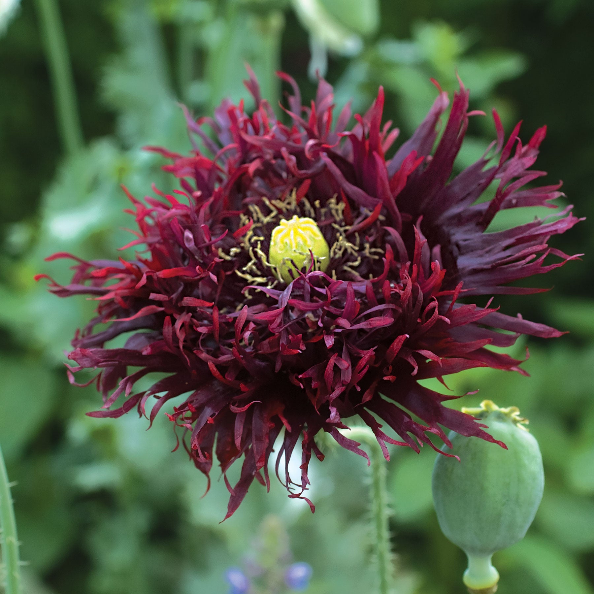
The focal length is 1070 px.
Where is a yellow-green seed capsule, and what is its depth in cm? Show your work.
Location: (297, 247)
Opposite edges: (277, 268), (317, 226)
Size in the image = sqrt((317 - 277)^2 + (268 - 226)^2) = 58 px
Real size ≈ 1.2 cm
Depth = focal length * real size / size in the image = 1070 * 1.2 / 58 = 22.1 cm
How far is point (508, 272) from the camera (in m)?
0.206
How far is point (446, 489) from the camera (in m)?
0.202
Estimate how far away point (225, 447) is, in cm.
20.3
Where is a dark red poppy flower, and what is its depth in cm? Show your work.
Location: (316, 281)
Opposite edges: (71, 369), (557, 194)
Size in the image = sqrt((557 - 71)^2 + (369 - 194)^2) = 517 px
Real size ≈ 10.2 cm
Depth = focal length * real size / size in the image = 1070 * 10.2 / 517 = 21.1 cm
